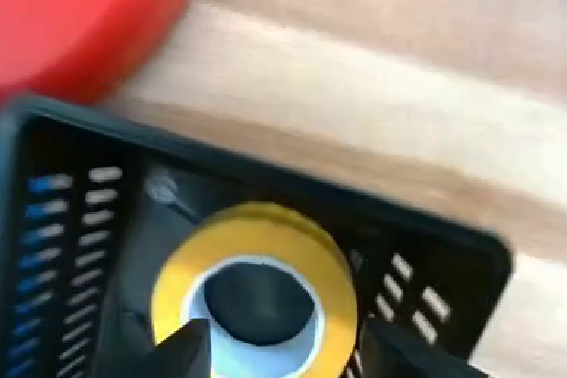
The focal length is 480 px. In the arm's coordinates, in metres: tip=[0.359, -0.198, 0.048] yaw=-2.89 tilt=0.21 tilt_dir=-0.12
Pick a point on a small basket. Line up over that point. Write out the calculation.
Small basket: pixel (110, 186)
Spot straight below the gripper: (301, 308)
Offset right in the image ≈ -0.058 m
Offset up in the image ≈ 0.028 m
Image right, in the arm's axes = (cos(yaw), sin(yaw)) = (cos(-2.89), sin(-2.89)) = (-0.969, -0.249)
Image up, in the arm's axes = (-sin(yaw), cos(yaw)) = (0.249, -0.969)
Move = offset right · image right + offset up · image up = -0.058 · (-0.969, -0.249) + 0.028 · (0.249, -0.969) = (0.063, -0.013) m
Goal = tip + move = (0.359, -0.198) + (0.063, -0.013) = (0.422, -0.211) m
Distance to move = √(0.063² + (-0.013)²) = 0.064 m
Already lined up (within 0.02 m)? 0.064 ≥ 0.02, so no
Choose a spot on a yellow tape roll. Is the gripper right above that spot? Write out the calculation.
Yellow tape roll: pixel (254, 233)
Spot straight below the gripper: (301, 308)
Offset right in the image ≈ -0.013 m
Offset up in the image ≈ 0.020 m
Image right, in the arm's axes = (cos(yaw), sin(yaw)) = (cos(-2.89), sin(-2.89)) = (-0.969, -0.249)
Image up, in the arm's axes = (-sin(yaw), cos(yaw)) = (0.249, -0.969)
Move = offset right · image right + offset up · image up = -0.013 · (-0.969, -0.249) + 0.020 · (0.249, -0.969) = (0.018, -0.016) m
Goal = tip + move = (0.359, -0.198) + (0.018, -0.016) = (0.377, -0.214) m
Distance to move = √(0.018² + (-0.016)²) = 0.024 m
Lined up (within 0.02 m)? 0.024 ≥ 0.02, so no
